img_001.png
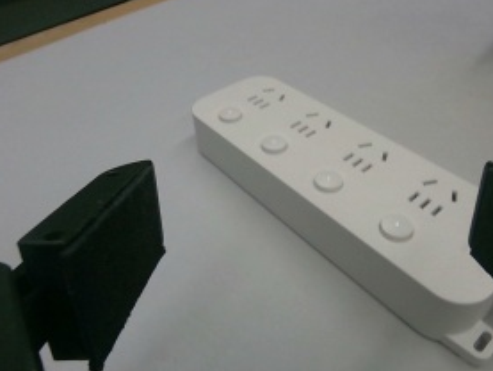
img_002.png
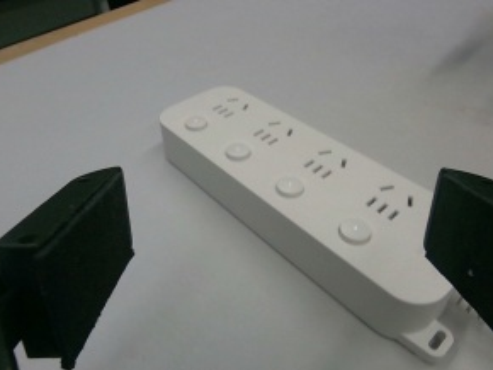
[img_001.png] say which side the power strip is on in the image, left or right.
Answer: right
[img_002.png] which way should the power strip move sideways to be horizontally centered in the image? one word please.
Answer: left
